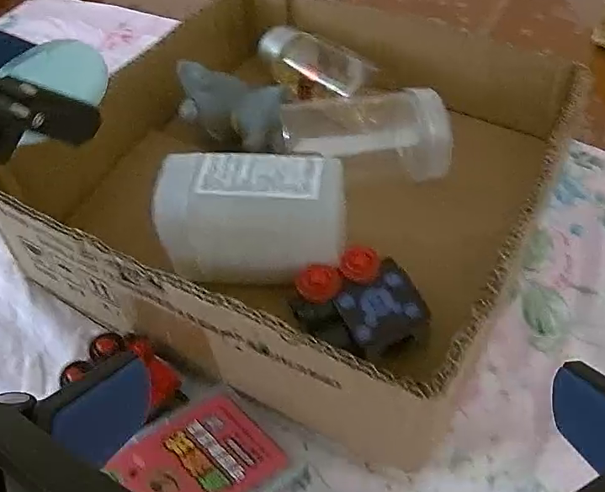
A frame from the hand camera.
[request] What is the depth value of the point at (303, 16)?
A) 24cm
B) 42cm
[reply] B) 42cm
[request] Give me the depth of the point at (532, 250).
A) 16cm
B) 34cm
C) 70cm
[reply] B) 34cm
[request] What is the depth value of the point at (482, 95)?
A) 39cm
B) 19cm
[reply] A) 39cm
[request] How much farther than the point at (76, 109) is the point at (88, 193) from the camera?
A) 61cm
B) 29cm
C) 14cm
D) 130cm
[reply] C) 14cm
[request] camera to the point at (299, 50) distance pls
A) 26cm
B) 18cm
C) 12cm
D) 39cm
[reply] D) 39cm
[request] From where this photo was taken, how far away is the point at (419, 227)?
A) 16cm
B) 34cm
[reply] B) 34cm
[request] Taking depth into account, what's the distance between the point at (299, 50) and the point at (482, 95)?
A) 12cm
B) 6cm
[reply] A) 12cm
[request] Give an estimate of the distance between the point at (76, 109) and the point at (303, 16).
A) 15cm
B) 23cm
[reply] B) 23cm
